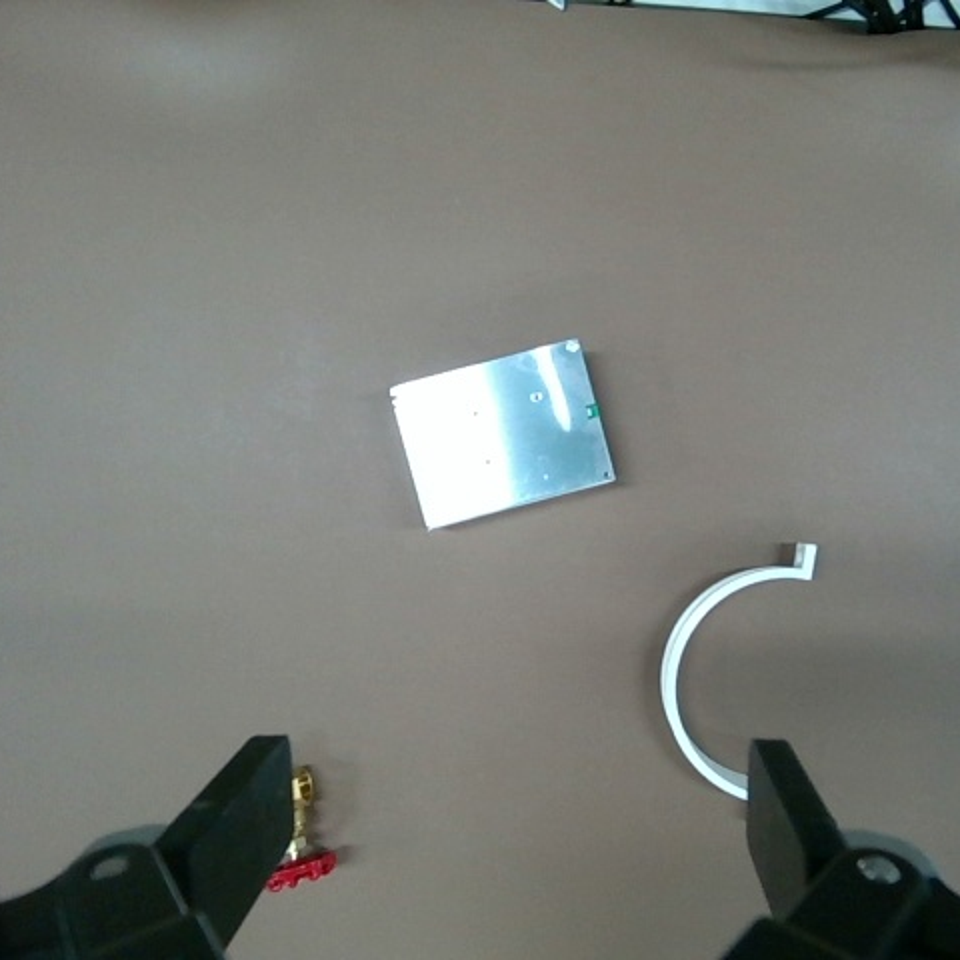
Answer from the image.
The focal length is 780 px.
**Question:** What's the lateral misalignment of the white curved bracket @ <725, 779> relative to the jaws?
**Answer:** Centering the tool tip on the white curved bracket @ <725, 779> calls for a sideways translation of 118 mm right.

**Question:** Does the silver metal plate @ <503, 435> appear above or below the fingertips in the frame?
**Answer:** In the frame, the silver metal plate @ <503, 435> is above the fingertips.

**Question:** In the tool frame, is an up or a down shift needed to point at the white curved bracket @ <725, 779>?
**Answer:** For pointing at the white curved bracket @ <725, 779>, the required vertical shift in the end effector's frame is down.

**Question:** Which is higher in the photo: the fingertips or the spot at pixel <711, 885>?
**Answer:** The fingertips are higher in the photo.

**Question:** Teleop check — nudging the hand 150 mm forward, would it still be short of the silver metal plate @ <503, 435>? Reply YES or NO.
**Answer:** YES

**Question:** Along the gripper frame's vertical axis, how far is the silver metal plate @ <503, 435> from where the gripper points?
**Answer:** For the arm to point straight at the silver metal plate @ <503, 435>, its up/down shift in the gripper frame is 66 mm up.

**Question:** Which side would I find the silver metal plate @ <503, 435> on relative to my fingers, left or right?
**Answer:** The side of the gripper that the silver metal plate @ <503, 435> is on is the left.

